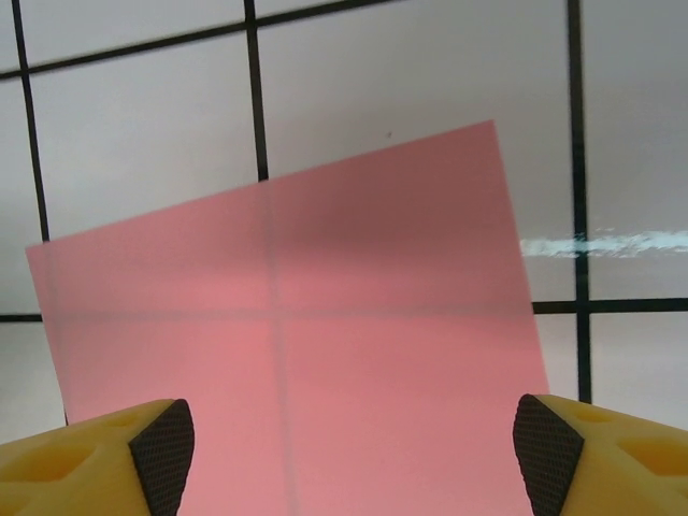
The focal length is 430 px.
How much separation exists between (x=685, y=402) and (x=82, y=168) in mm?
222

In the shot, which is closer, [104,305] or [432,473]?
[432,473]

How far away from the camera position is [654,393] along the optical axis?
12.4cm

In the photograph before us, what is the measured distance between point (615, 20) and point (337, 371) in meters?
0.135

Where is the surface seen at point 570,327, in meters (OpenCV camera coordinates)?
(0.069, 0.020, 0.128)

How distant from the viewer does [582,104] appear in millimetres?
122

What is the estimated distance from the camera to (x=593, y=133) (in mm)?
122

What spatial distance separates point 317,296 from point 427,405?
5.2cm

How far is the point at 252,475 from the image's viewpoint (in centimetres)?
16.1

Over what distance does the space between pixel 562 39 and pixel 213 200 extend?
0.402ft

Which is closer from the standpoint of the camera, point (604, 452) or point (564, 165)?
point (604, 452)

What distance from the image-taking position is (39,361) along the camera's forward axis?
0.181m

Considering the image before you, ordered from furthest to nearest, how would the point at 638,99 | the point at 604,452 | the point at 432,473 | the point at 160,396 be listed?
the point at 160,396 → the point at 432,473 → the point at 638,99 → the point at 604,452

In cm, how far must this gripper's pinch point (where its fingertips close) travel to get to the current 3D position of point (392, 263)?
6.0

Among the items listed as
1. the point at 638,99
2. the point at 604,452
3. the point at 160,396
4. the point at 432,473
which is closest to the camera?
the point at 604,452

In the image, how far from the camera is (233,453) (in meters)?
0.162

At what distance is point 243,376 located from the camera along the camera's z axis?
0.517 ft

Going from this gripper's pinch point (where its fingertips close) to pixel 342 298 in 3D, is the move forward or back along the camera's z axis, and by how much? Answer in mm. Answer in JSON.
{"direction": "forward", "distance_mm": 52}

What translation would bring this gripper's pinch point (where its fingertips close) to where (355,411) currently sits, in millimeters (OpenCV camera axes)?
(2, 17, 55)

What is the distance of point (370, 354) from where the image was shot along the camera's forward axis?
145mm

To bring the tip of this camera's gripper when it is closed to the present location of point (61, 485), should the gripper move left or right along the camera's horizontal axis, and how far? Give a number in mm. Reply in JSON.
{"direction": "left", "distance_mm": 41}

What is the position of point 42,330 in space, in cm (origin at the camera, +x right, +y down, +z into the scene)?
(-12.8, 2.9, 17.9)

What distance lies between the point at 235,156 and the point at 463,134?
0.254ft

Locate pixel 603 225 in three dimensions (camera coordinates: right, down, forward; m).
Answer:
(0.076, -0.011, 0.124)

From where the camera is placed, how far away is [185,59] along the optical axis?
151mm

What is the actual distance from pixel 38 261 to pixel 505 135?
0.615 ft

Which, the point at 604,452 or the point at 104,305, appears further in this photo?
the point at 104,305
